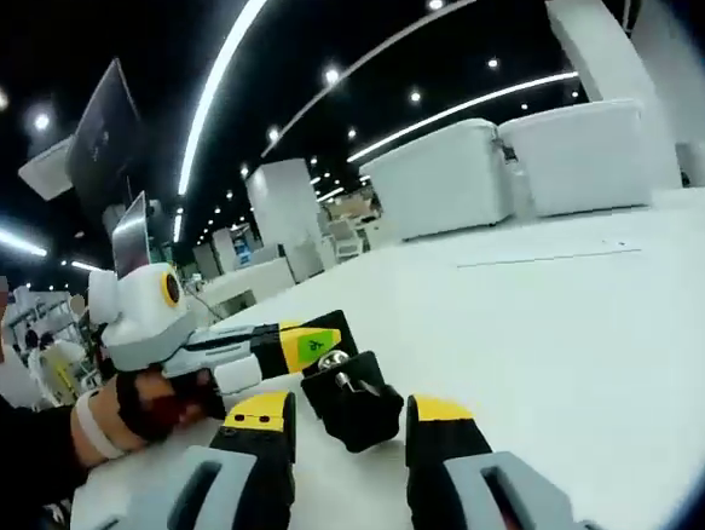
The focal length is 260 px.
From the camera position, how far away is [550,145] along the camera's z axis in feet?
1.261

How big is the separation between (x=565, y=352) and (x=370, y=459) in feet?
0.428

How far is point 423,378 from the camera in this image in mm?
152

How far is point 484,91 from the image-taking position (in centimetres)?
338.2

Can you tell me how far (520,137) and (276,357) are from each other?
2.014 feet

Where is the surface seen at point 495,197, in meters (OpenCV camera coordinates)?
(0.360, -0.172, 0.559)

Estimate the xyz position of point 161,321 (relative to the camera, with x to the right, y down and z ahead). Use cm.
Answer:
(-12.2, 3.5, 12.6)

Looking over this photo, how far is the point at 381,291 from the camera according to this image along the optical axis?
1.234ft

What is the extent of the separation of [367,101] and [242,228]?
338.3 cm

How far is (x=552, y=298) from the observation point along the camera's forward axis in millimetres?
173

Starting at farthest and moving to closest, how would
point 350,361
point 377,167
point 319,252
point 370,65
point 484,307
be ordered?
point 319,252 > point 370,65 > point 377,167 > point 484,307 > point 350,361

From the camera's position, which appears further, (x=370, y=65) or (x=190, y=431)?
(x=370, y=65)

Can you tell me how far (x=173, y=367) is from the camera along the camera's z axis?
0.407 feet

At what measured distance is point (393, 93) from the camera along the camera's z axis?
3506mm

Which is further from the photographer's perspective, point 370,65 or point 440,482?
point 370,65

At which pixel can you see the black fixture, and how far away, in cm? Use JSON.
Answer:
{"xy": [359, 428], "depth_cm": 9.1}

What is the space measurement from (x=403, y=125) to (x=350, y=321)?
4823 mm

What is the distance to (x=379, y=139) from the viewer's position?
4442mm
